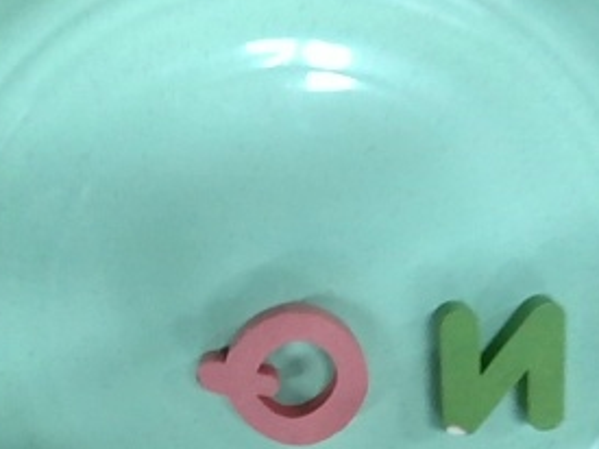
At what distance from the camera does the spot at x=66, y=120 appear? Tell me briefly. -> The camera is 18.6 cm from the spot at x=66, y=120.
Please tell me the depth of the spot at x=401, y=64 as seen from the camera. Tell me briefly. -> Approximately 18.2 cm.
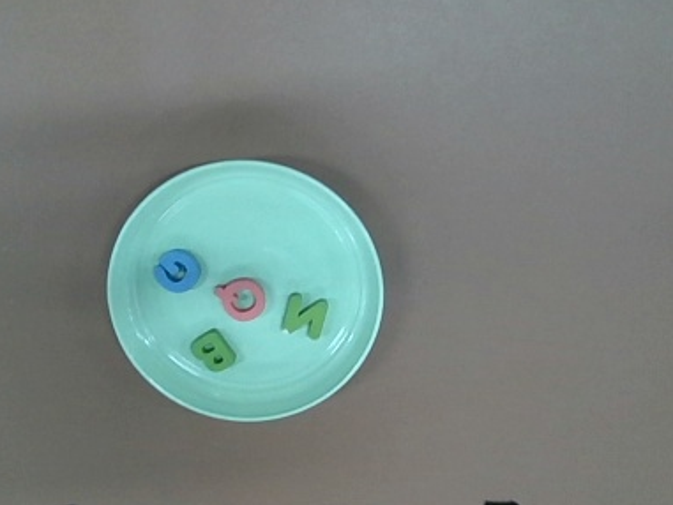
At what distance from the camera does the spot at x=37, y=161 appear? Tell me briefly. -> The camera is 49.0 cm from the spot at x=37, y=161.
Please tell me the depth of the spot at x=446, y=332 as seen from the camera. Tell me briefly. -> Approximately 52.9 cm.
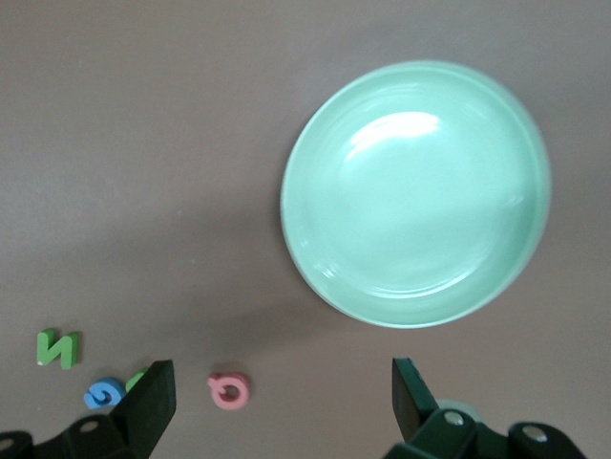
At what distance from the camera does the spot at x=115, y=185 appear? Tell me briefly. -> The camera is 29.6 cm from the spot at x=115, y=185.
Please tell me the depth of the spot at x=390, y=109 as seen from the camera. Tell me briefly. -> Approximately 28.1 cm.
